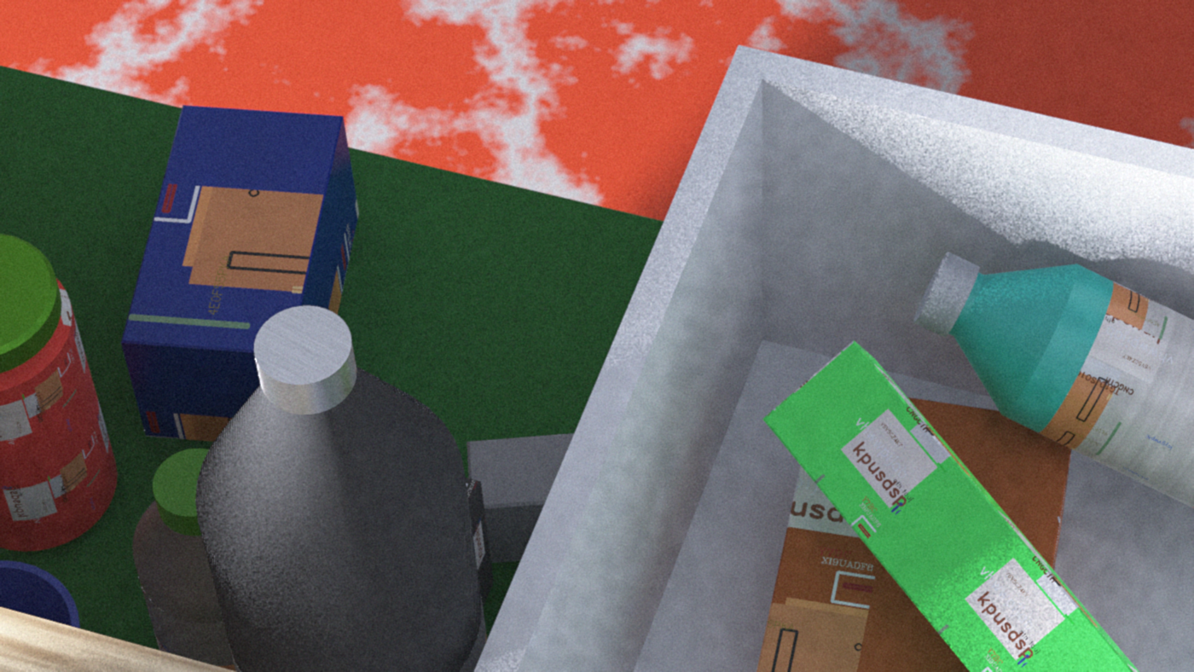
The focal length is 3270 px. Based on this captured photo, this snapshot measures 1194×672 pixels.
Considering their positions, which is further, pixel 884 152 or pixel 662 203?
pixel 662 203

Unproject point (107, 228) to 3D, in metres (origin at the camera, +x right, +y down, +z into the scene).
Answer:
(-0.215, -0.047, 1.431)

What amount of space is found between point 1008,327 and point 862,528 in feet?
0.328

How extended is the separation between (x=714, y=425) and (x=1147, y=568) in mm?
182

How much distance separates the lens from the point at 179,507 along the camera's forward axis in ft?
3.894

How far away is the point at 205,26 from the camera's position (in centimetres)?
240.6

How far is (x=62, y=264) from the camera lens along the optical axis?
142.0 centimetres

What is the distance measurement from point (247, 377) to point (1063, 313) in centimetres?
33.2

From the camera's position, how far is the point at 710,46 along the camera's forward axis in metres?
2.374

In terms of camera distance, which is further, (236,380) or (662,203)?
(662,203)

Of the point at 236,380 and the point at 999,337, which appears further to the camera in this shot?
the point at 236,380

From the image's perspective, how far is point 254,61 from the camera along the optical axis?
2.383m

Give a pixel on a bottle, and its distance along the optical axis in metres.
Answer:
(1077, 363), 1.212 metres

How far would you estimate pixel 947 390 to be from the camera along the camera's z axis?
1.357 m

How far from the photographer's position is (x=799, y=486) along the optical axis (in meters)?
1.255

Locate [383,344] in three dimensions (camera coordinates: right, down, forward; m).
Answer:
(-0.091, 0.003, 1.387)

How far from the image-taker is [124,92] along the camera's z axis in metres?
2.371

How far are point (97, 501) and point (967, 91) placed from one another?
3.746ft
